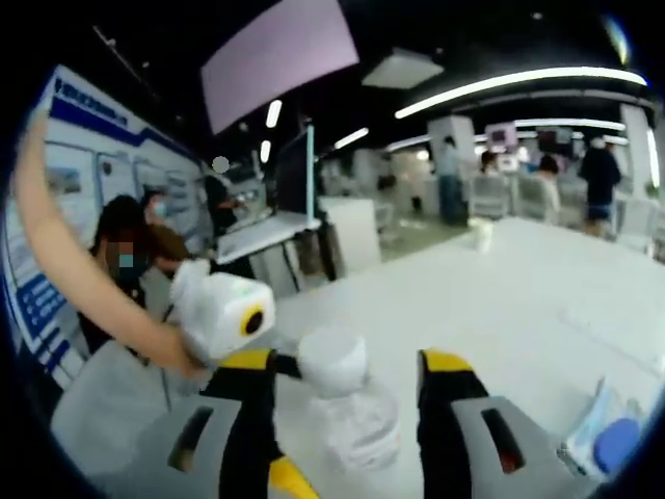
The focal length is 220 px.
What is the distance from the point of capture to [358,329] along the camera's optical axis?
0.36m

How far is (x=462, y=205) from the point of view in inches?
113.43

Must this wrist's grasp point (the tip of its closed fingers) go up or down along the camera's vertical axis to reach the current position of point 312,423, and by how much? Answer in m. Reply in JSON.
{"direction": "down", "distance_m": 0.144}

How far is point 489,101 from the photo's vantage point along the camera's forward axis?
2933 mm

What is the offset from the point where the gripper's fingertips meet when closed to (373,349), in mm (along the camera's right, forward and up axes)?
(35, 182, -90)

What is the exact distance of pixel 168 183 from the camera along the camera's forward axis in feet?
8.26

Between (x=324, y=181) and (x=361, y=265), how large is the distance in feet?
10.66

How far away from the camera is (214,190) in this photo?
6.197ft

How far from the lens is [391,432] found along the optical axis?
0.313 ft

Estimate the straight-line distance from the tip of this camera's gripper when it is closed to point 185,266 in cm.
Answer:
13.8

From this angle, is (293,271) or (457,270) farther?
(293,271)

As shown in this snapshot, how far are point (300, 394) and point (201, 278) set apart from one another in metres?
0.20

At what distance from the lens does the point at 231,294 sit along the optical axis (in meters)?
0.14

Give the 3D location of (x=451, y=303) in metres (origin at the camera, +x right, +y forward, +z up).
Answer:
(0.204, 0.373, -0.093)

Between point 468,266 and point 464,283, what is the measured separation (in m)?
0.09

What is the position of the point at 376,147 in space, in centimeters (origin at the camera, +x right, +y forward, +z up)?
(76.5, 454.3, 239.6)

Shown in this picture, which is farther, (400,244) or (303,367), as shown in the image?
(400,244)

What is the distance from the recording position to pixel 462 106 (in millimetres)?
3342

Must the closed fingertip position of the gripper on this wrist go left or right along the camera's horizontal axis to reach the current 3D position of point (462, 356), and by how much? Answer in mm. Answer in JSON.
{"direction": "right", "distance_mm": 156}

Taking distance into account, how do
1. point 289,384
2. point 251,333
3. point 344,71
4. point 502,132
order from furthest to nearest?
point 502,132, point 344,71, point 289,384, point 251,333

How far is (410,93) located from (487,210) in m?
2.65

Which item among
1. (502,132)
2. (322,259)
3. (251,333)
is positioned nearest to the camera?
(251,333)

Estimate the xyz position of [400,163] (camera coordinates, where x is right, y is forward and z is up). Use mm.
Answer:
(1245, 4379, 1930)

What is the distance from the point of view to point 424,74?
2.28 meters

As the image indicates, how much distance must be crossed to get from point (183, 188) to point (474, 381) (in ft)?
14.00

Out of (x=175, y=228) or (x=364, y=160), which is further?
(x=364, y=160)

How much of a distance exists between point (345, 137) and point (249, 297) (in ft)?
16.82
